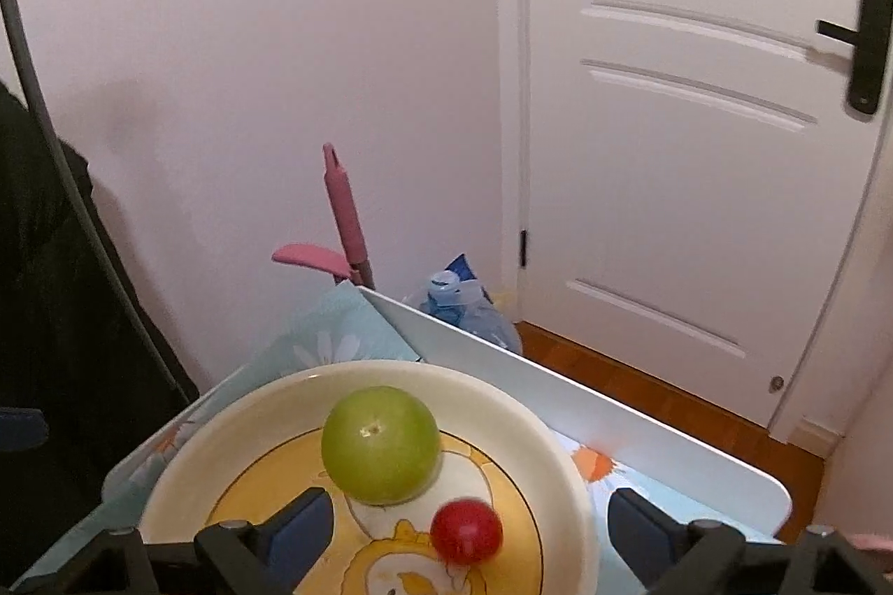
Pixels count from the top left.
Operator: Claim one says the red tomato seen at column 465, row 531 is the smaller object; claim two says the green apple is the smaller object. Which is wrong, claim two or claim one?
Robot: Claim two.
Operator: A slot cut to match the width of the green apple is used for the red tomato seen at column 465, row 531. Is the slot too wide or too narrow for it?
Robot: Too wide.
